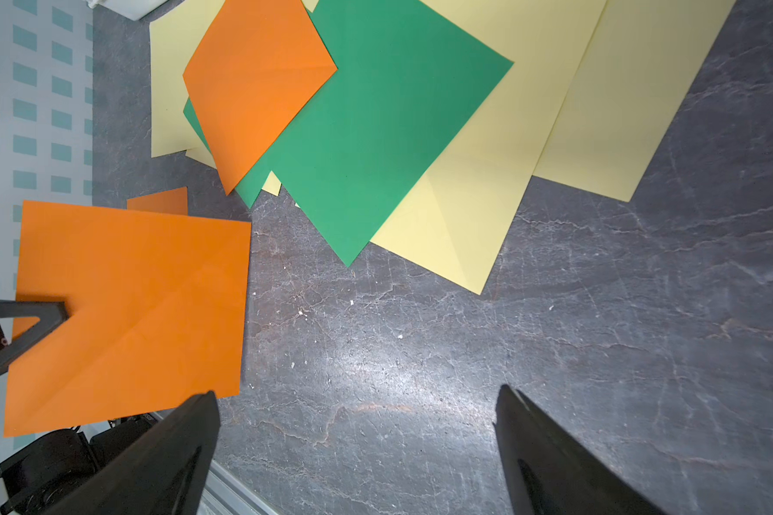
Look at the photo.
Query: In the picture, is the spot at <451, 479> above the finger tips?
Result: No.
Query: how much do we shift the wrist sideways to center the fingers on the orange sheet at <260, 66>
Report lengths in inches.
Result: Something like 4.1 inches left.
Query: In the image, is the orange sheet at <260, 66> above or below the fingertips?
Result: In the image, the orange sheet at <260, 66> is above the fingertips.
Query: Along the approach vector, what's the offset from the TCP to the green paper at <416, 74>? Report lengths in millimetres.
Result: Around 206 millimetres forward.
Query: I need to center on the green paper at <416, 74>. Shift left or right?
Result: Right, as far as I can tell.
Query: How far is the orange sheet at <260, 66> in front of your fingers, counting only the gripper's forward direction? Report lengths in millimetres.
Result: Around 315 millimetres forward.
